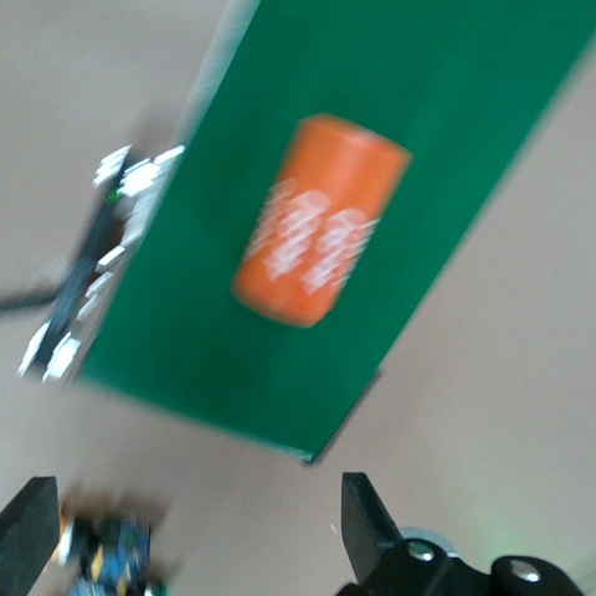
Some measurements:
the orange cylinder at (342, 170) left/right of gripper:
Right.
the orange cylinder at (342, 170) depth from viewpoint:
19.5 cm.
